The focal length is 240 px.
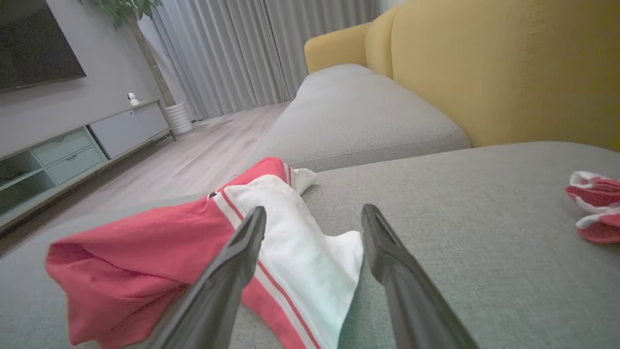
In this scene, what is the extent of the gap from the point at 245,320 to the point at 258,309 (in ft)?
0.059

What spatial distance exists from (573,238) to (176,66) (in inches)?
169.94

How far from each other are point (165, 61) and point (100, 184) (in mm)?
2170

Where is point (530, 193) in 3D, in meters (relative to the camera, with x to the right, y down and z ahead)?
(0.226, -0.001, 0.238)

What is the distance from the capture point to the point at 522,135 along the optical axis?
44.7 centimetres

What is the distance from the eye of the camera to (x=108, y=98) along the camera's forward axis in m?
2.342

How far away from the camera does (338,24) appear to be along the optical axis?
2.998m

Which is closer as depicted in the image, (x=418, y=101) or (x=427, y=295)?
(x=427, y=295)

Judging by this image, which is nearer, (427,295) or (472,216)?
(427,295)

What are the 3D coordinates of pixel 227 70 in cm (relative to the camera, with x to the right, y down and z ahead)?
(-118.3, -177.4, 339.7)

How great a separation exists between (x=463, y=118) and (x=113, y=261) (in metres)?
0.718

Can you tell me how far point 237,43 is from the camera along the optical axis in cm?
321.0

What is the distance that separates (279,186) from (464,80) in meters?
0.583

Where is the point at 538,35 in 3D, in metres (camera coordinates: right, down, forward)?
(0.370, -0.259, 0.364)

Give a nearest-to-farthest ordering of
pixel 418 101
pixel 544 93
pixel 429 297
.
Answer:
pixel 429 297 → pixel 544 93 → pixel 418 101

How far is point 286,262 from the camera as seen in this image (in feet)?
0.550

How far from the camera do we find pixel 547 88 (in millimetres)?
393

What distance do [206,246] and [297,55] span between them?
140.85 inches

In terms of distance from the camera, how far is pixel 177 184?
1.574 m

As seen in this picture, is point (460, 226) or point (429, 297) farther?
point (460, 226)

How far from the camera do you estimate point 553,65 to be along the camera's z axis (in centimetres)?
37.4

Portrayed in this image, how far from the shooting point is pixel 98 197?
1724mm

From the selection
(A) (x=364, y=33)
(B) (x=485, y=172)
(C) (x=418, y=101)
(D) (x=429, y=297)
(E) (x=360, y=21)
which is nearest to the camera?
(D) (x=429, y=297)
